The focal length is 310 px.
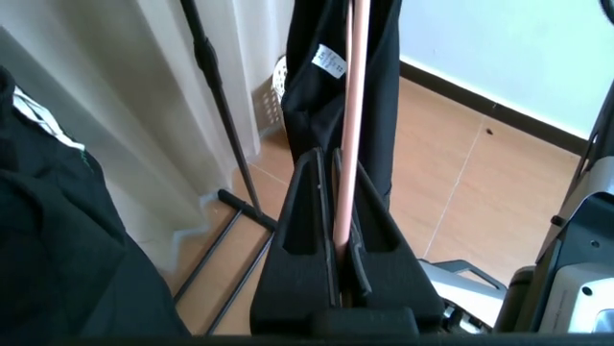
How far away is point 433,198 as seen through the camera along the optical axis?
50.69 inches

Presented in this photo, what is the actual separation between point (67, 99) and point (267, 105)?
0.82 m

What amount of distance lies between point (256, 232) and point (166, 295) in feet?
2.33

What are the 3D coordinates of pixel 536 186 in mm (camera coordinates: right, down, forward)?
(981, 55, 1305)

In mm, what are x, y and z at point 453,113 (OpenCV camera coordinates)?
(718, -289, 1499)

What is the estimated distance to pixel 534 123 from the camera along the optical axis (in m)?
1.37

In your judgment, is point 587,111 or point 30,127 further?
point 587,111

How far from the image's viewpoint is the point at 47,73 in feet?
1.56

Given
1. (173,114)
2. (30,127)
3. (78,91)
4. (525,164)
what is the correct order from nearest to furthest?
(30,127)
(78,91)
(173,114)
(525,164)

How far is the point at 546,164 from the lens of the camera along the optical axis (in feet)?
4.45

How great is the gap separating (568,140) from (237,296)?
4.993 feet

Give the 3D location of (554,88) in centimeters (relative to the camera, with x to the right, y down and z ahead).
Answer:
(100.0, -34.0, 123.8)

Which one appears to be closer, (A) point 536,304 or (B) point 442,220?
(A) point 536,304

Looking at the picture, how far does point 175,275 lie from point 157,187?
1.463 feet

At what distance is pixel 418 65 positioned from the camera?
4.977ft

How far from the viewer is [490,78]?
136.0 centimetres

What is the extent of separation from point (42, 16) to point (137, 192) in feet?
1.55

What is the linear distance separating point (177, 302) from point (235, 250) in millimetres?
262

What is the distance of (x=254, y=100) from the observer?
4.014 feet

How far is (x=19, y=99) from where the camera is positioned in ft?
1.18

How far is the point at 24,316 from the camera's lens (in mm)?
231

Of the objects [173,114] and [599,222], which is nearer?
[599,222]

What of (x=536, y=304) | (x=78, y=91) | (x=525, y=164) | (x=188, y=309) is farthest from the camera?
(x=525, y=164)
